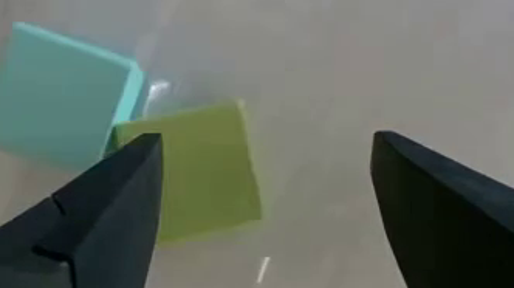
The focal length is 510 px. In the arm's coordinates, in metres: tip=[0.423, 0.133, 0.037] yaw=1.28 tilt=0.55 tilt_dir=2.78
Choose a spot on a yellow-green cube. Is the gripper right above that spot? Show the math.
Yellow-green cube: at (198, 171)
Where the gripper would land: (263, 160)
Offset right in the picture: about -0.018 m
Offset up in the picture: about -0.003 m
Picture right, in the arm's axes = (cos(yaw), sin(yaw)) = (cos(1.28), sin(1.28)) = (0.287, 0.958)
Picture up, in the arm's axes = (-sin(yaw), cos(yaw)) = (-0.958, 0.287)
Move = offset right * picture right + offset up * picture up = -0.018 * (0.287, 0.958) + (-0.003) * (-0.958, 0.287) = (-0.002, -0.018) m
New position = tip + move = (0.423, 0.133) + (-0.002, -0.018) = (0.421, 0.115) m
Distance to move = sqrt((-0.002)^2 + (-0.018)^2) = 0.018 m
Lined up (within 0.02 m)? 0.018 < 0.02, so yes
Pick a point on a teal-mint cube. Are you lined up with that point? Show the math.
Teal-mint cube: at (58, 96)
Where the gripper would land: (263, 160)
Offset right in the picture: about -0.051 m
Offset up in the picture: about 0.014 m
Picture right, in the arm's axes = (cos(yaw), sin(yaw)) = (cos(1.28), sin(1.28)) = (0.287, 0.958)
Picture up, in the arm's axes = (-sin(yaw), cos(yaw)) = (-0.958, 0.287)
Move = offset right * picture right + offset up * picture up = -0.051 * (0.287, 0.958) + 0.014 * (-0.958, 0.287) = (-0.028, -0.045) m
New position = tip + move = (0.423, 0.133) + (-0.028, -0.045) = (0.395, 0.088) m
Distance to move = sqrt((-0.028)^2 + (-0.045)^2) = 0.053 m
Lined up (within 0.02 m)? 0.053 >= 0.02, so no
